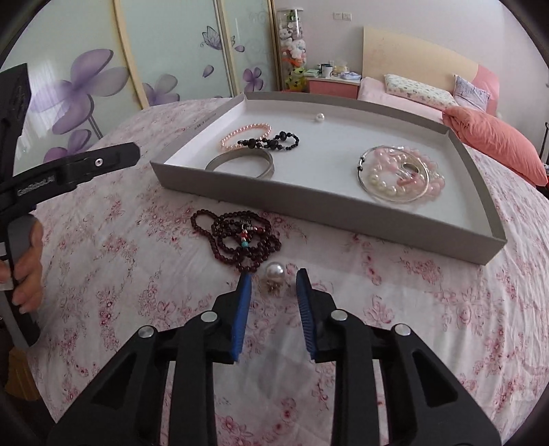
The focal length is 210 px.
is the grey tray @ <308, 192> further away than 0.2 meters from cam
No.
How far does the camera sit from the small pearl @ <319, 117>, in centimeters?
26.2 centimeters.
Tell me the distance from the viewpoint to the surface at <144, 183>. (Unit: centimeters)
21.8 centimeters.
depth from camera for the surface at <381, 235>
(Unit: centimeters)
13.6 centimeters.
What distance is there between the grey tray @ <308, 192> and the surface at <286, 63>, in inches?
85.9 inches.
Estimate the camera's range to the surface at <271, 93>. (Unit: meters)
0.284 meters.
